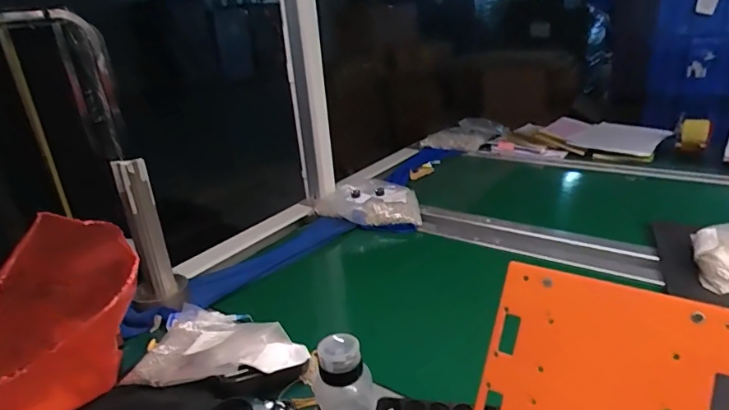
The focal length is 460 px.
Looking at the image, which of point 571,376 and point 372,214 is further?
point 372,214

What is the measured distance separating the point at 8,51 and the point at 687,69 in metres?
2.683

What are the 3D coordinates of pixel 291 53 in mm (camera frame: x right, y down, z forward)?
(-161, -336, 1016)

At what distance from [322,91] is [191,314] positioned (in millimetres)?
637

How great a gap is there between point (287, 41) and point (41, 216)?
2.241 ft

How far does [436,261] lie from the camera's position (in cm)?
90.5

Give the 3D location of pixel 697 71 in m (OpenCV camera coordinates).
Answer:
(1.499, -0.602, 2.066)

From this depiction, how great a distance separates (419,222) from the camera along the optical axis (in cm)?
96.0

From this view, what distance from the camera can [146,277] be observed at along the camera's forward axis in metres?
0.719

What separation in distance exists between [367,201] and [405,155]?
0.454 metres

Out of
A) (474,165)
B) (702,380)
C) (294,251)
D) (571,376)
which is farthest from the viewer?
(474,165)

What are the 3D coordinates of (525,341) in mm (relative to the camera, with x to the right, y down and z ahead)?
(125, 106, 356)

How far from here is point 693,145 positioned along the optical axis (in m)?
1.205

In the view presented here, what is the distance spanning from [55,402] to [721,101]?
8.405 feet

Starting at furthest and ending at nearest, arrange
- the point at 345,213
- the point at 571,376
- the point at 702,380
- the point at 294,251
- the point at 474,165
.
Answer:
the point at 474,165 > the point at 345,213 > the point at 294,251 > the point at 571,376 > the point at 702,380

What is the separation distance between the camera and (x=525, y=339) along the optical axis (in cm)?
35.6

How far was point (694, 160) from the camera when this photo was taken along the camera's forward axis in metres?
1.171

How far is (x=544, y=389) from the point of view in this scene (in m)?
0.340

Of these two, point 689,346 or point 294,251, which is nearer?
point 689,346

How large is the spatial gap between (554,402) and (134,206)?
0.608 m

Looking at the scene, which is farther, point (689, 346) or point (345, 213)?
point (345, 213)

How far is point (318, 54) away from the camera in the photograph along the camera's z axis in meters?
1.038

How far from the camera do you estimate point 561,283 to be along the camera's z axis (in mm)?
354
